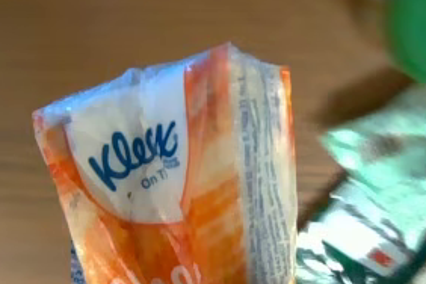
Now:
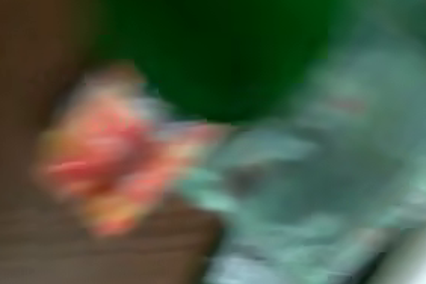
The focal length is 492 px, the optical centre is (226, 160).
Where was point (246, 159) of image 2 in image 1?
[391, 132]
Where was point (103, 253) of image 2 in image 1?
hidden
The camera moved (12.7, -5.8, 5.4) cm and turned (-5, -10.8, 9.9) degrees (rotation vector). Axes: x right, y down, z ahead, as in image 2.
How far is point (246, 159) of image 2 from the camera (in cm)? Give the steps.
In image 1: (391, 132)
Lens distortion: small
With the camera's turn undone = (391, 132) rotated by (5, 10.8, -9.9) degrees = (493, 45)
Parallax in x = 493 - 246 = 247 px
Pixels from centre = 493 - 226 = 267 px
Depth = (focal length · move right - pixels from centre · move ahead) / parallax = (492 · 12.7 - 267 · 5.4) / 247 = (6248.4 - 1441.8) / 247 = 4806.6 / 247 = 19.5 cm
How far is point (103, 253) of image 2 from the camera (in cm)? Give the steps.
In image 1: hidden, so can't triangulate
Estimated depth ≈ 25.9 cm
